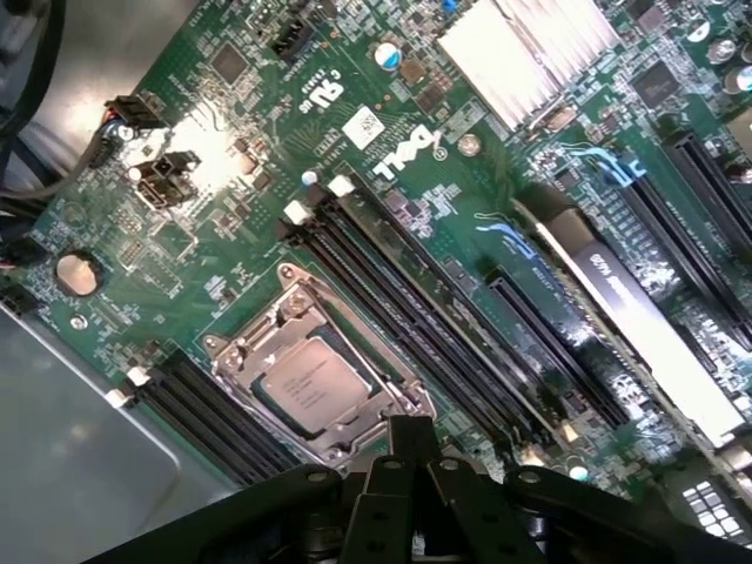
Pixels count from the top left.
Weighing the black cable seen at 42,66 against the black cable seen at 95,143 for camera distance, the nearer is the black cable seen at 42,66.
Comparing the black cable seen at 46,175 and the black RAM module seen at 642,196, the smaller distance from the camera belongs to the black RAM module.
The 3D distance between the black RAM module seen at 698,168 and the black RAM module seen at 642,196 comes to 2.2cm.
